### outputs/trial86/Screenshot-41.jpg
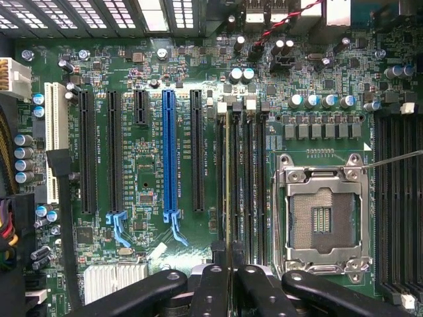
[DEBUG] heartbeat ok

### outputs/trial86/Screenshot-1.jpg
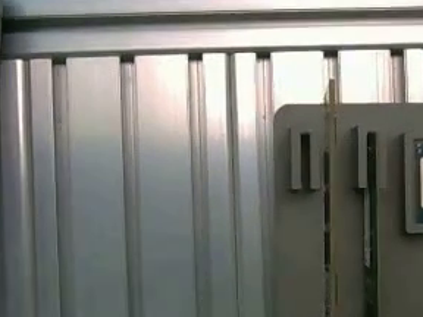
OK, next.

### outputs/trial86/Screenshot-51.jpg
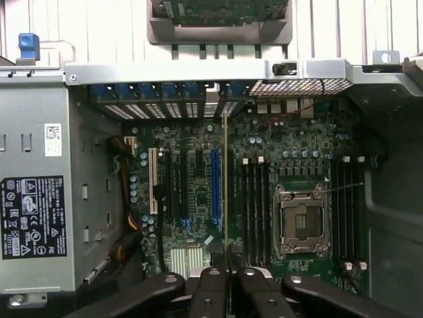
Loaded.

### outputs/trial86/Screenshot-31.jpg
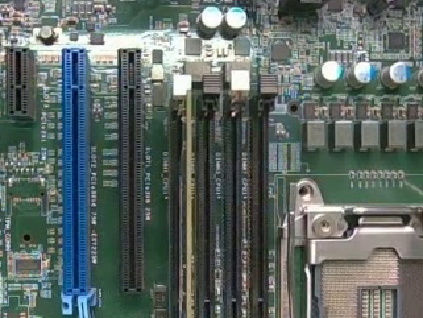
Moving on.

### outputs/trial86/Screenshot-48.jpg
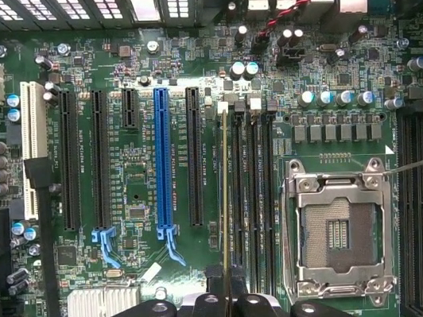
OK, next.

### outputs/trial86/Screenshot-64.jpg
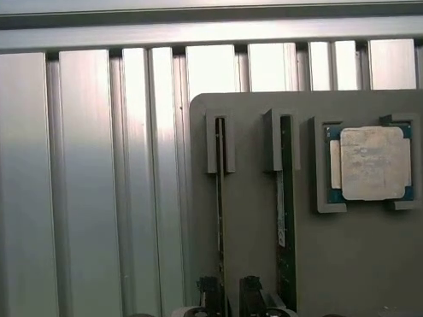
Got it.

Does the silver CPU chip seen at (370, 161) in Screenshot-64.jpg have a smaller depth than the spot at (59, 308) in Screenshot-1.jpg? yes
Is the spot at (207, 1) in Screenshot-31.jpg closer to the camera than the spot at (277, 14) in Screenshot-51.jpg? yes
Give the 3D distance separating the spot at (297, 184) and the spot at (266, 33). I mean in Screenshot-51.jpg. 21.2 cm
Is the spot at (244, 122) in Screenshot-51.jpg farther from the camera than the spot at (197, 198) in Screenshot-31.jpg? yes
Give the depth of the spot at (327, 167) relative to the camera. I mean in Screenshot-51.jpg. 36.4 cm
